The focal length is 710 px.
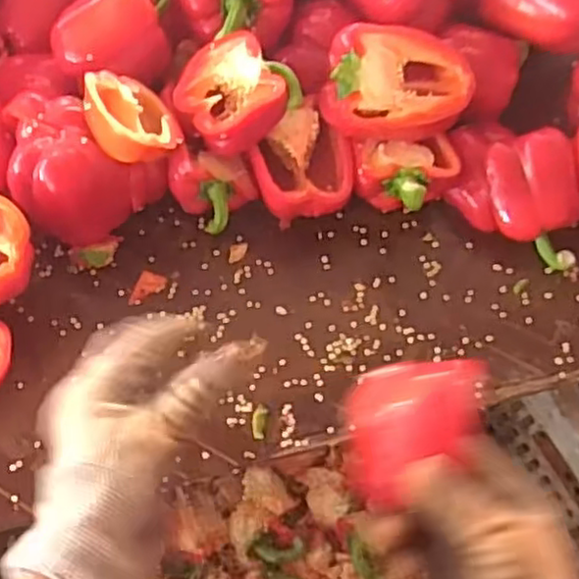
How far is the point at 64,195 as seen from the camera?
50.0cm

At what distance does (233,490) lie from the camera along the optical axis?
624mm

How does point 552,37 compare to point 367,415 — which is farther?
point 552,37

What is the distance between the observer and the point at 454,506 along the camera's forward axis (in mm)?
347

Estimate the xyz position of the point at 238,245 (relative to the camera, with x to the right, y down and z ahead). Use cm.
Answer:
(-4.2, -3.5, 57.1)

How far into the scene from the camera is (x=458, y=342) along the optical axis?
54.7 cm

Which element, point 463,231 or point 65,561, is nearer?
point 65,561

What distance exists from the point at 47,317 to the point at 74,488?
0.240 meters

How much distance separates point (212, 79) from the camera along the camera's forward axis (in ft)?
1.734

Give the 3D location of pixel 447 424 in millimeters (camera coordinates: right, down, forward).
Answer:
(82, 71, 382)

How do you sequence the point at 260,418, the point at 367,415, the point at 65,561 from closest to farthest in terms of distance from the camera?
the point at 65,561 < the point at 367,415 < the point at 260,418

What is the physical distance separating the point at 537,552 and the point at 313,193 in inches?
11.75

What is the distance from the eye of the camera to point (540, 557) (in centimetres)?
34.3

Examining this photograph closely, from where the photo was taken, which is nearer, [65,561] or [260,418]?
[65,561]

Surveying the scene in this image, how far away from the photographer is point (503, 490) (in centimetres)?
36.5

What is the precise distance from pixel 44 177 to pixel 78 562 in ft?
0.947

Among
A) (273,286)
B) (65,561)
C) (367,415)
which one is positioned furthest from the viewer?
(273,286)

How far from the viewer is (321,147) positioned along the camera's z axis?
58.9 centimetres

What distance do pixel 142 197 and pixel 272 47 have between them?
0.542ft

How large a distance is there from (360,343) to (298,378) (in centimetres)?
5.5

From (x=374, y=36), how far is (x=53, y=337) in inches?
12.97

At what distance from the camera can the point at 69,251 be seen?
552mm

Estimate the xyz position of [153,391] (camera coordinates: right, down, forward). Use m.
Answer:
(-0.068, 0.051, 0.348)
